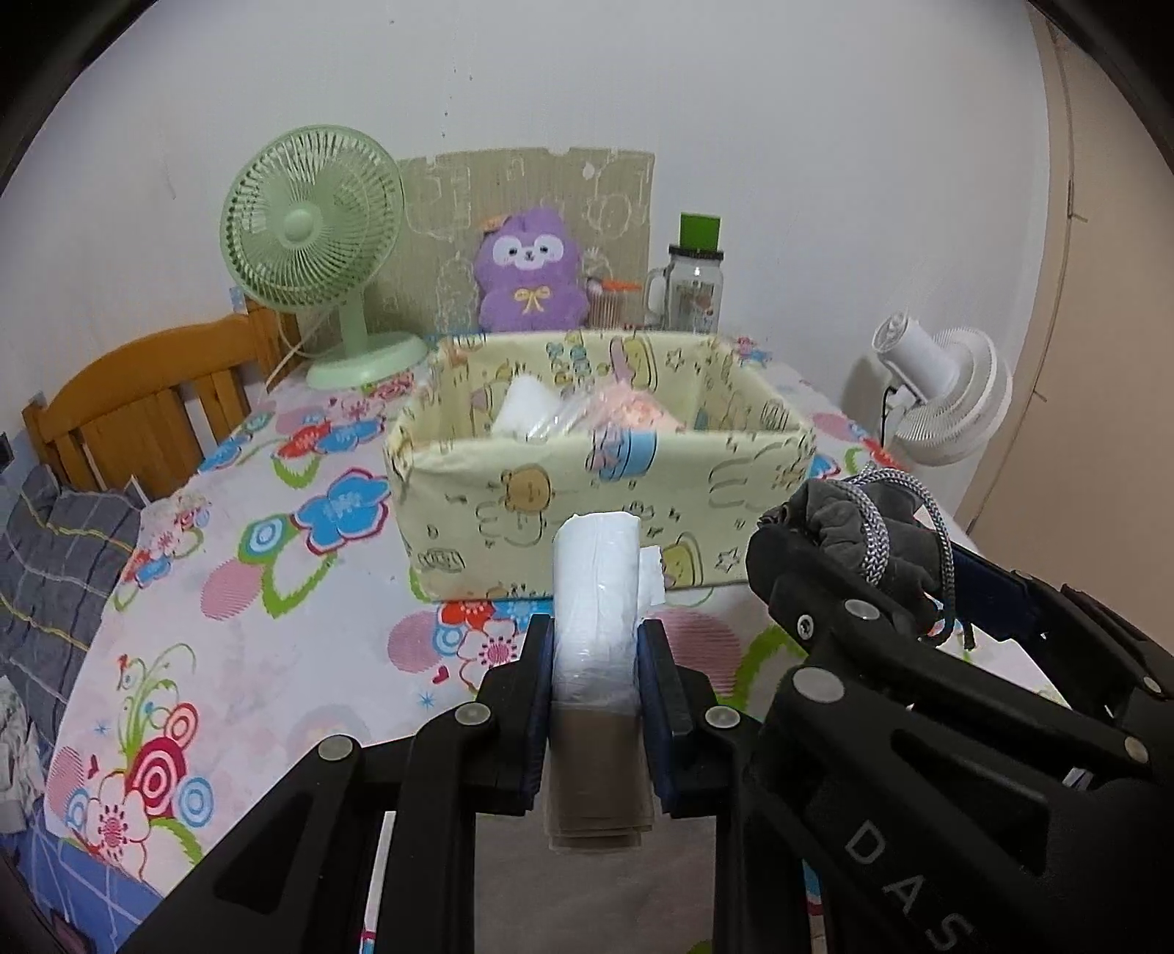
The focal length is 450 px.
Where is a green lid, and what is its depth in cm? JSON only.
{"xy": [700, 232], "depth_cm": 47.3}
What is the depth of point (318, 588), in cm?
23.6
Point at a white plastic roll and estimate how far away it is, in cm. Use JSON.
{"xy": [593, 580], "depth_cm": 12.1}
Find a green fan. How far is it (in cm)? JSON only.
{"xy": [315, 235], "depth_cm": 32.4}
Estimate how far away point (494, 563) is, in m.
0.208
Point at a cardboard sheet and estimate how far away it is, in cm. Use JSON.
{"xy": [527, 183], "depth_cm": 51.0}
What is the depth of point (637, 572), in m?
0.129
